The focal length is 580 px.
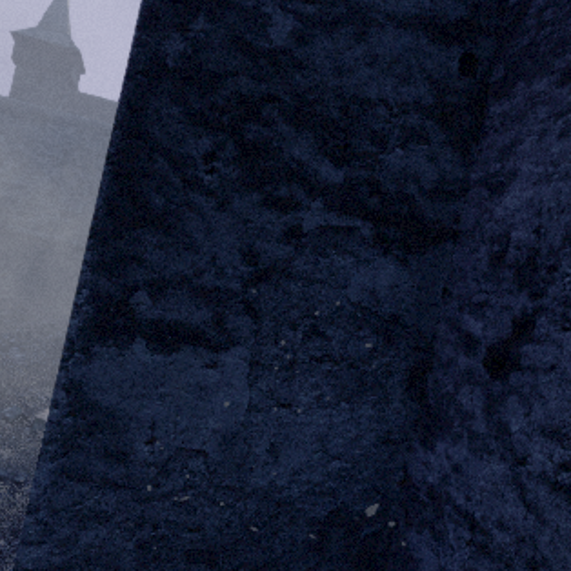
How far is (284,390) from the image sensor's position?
3895mm

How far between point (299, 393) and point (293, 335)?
396 millimetres

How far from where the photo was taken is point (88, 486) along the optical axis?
361cm

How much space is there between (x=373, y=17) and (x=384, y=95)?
1.73 feet

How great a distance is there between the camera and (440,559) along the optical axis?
3483mm

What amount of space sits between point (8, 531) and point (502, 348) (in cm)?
480

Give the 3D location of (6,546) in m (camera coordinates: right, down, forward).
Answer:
(-2.42, 2.26, 4.94)

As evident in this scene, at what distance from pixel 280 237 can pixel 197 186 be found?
64cm

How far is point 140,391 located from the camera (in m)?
3.68

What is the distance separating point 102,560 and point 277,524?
1143mm

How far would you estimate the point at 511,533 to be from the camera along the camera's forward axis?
2.94m

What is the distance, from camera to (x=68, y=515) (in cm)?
359

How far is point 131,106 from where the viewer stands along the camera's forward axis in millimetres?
3632

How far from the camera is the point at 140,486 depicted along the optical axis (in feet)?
12.1

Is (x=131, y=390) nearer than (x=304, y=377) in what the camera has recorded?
Yes

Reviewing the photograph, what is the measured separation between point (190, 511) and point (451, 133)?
3132 millimetres

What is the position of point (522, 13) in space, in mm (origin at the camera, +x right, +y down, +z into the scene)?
(1587, -1824, 3980)

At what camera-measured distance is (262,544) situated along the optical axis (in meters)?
3.88

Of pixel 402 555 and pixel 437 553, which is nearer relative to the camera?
pixel 437 553

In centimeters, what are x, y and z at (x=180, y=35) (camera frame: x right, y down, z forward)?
(-67, -159, 369)

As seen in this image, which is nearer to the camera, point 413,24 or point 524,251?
point 524,251

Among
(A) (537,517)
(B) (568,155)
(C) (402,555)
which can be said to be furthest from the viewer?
(C) (402,555)

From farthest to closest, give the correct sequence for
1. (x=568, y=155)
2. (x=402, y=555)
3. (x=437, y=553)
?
(x=402, y=555) → (x=437, y=553) → (x=568, y=155)
